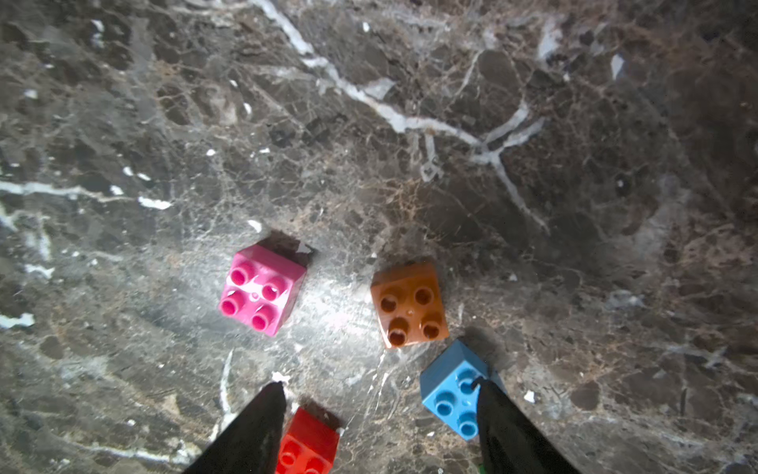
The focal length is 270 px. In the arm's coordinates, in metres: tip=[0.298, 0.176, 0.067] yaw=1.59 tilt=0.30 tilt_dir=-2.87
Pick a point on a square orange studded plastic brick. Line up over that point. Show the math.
Square orange studded plastic brick: pixel (404, 287)
Spot straight below the gripper: (382, 344)
Gap right in the picture: about 0.010 m
Gap up in the picture: about 0.026 m
Picture right, in the arm's axes = (cos(yaw), sin(yaw)) = (cos(1.59), sin(1.59)) = (-0.019, 1.000)
Picture up, in the arm's axes = (-sin(yaw), cos(yaw)) = (-1.000, -0.019)
Move = gap right * picture right + gap up * picture up = 0.010 * (-0.019, 1.000) + 0.026 * (-1.000, -0.019) = (-0.026, 0.010) m
Target = tip + move = (0.298, 0.176) + (-0.026, 0.010) = (0.272, 0.186) m
Distance to move = sqrt((-0.026)^2 + 0.010^2) = 0.028 m
Already lined up (within 0.02 m)? 0.028 >= 0.02, so no
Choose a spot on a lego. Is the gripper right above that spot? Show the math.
Lego: pixel (264, 279)
Spot straight below the gripper: (382, 344)
Gap right in the picture: about -0.057 m
Gap up in the picture: about 0.028 m
Picture right, in the arm's axes = (cos(yaw), sin(yaw)) = (cos(1.59), sin(1.59)) = (-0.019, 1.000)
Picture up, in the arm's axes = (-sin(yaw), cos(yaw)) = (-1.000, -0.019)
Move = gap right * picture right + gap up * picture up = -0.057 * (-0.019, 1.000) + 0.028 * (-1.000, -0.019) = (-0.027, -0.058) m
Target = tip + move = (0.298, 0.176) + (-0.027, -0.058) = (0.271, 0.118) m
Distance to move = sqrt((-0.027)^2 + (-0.058)^2) = 0.064 m
Lined up (within 0.02 m)? 0.064 >= 0.02, so no
